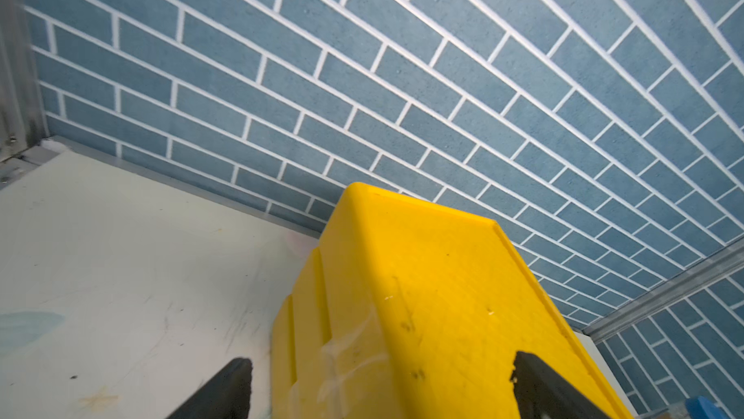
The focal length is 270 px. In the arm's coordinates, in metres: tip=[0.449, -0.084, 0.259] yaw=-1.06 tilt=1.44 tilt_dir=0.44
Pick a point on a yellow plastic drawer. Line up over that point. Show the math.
Yellow plastic drawer: at (417, 304)
Going straight down, the gripper lands: below the image
Error right in the image ~ 0.039 m
Error up in the image ~ 0.051 m
Image right, in the arm's axes = (cos(yaw), sin(yaw)) = (cos(-1.06), sin(-1.06)) = (0.489, -0.872)
Image up, in the arm's axes = (-sin(yaw), cos(yaw)) = (0.872, 0.489)
Move = error right * image right + error up * image up = 0.039 * (0.489, -0.872) + 0.051 * (0.872, 0.489) = (0.064, -0.009) m
New position = tip + move = (0.449, -0.084) + (0.064, -0.009) = (0.513, -0.093) m
Distance to move = sqrt(0.064**2 + (-0.009)**2) = 0.065 m
Already lined up (within 0.02 m)? 0.065 >= 0.02, so no
